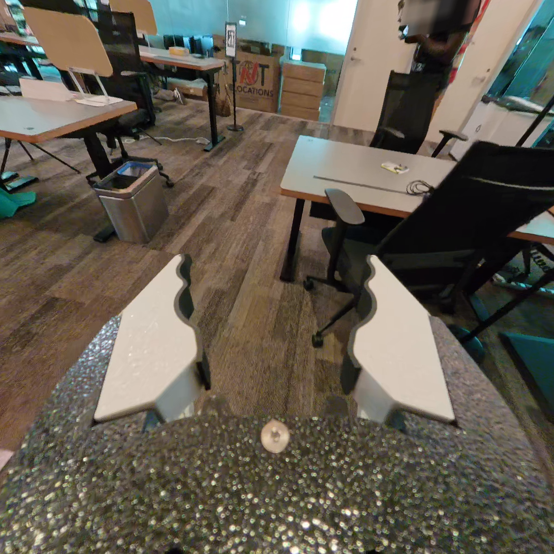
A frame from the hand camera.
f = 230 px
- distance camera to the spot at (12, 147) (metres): 2.38
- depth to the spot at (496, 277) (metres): 1.70
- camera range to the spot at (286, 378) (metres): 1.10
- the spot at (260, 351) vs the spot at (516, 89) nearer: spot at (260, 351)
